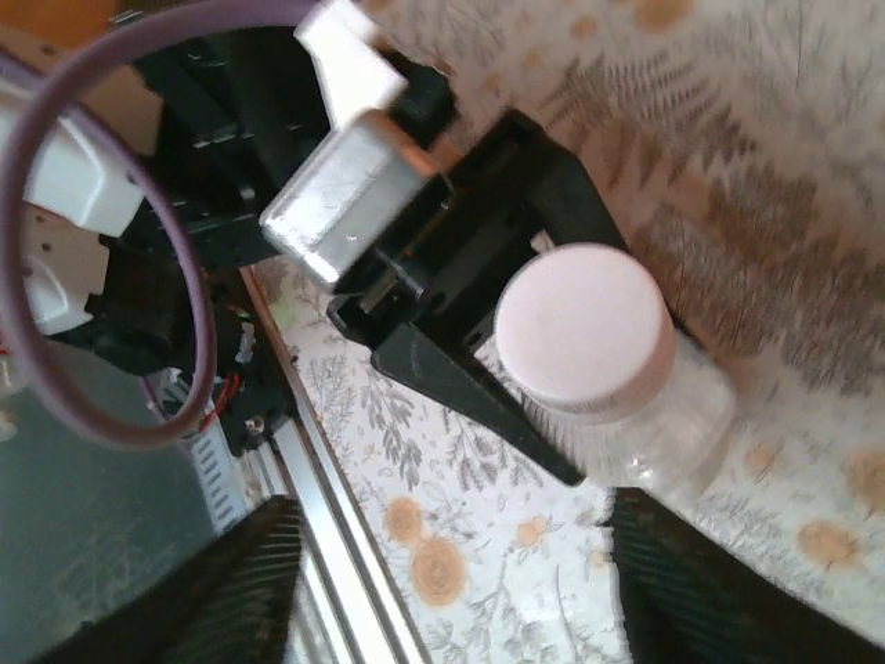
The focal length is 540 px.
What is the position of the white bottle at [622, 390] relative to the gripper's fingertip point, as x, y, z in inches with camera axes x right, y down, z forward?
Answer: [1.4, -0.8, 0.8]
